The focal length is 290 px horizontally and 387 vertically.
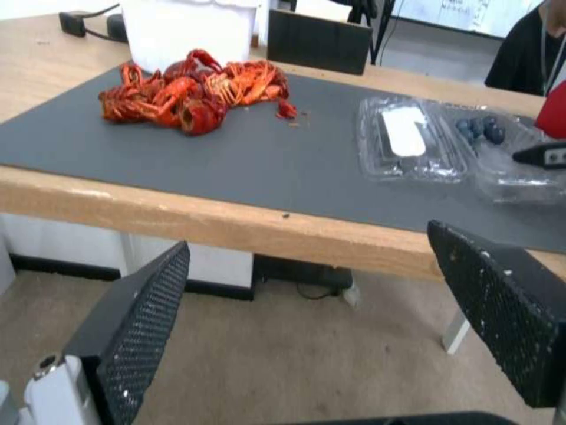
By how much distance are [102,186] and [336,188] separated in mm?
198

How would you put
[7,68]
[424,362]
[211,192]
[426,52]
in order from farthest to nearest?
[426,52] > [424,362] > [7,68] > [211,192]

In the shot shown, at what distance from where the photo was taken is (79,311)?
1.068 metres

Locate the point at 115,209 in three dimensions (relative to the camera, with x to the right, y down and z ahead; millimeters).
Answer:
(-127, -3, 215)

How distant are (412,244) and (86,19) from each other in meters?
0.815

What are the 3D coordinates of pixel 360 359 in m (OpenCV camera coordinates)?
(0.291, 0.404, 1.068)

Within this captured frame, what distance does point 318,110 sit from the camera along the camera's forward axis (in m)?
0.426

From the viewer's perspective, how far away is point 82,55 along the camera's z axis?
1.543ft

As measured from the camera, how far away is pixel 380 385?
39.64 inches

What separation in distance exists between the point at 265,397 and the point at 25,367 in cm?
77.7

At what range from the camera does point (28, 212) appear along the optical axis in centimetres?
21.9

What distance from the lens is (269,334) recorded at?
108.6cm

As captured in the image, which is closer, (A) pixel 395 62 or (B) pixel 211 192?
(B) pixel 211 192

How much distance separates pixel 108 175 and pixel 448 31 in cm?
315.6

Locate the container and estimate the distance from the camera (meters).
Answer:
(436, 144), 0.316 meters

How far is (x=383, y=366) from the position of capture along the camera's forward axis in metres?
1.059

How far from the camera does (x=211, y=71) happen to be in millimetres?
411

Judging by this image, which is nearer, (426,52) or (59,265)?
(59,265)
